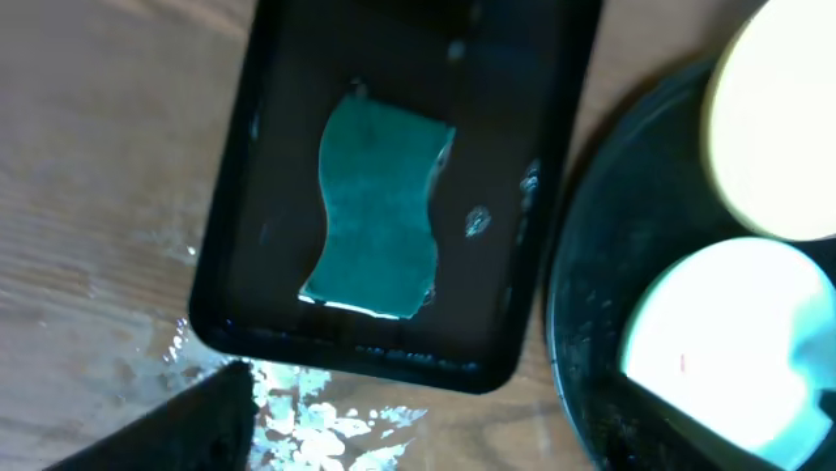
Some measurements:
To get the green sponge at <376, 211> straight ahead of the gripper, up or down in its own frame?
down
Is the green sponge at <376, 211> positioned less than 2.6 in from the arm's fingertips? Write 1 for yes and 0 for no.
0
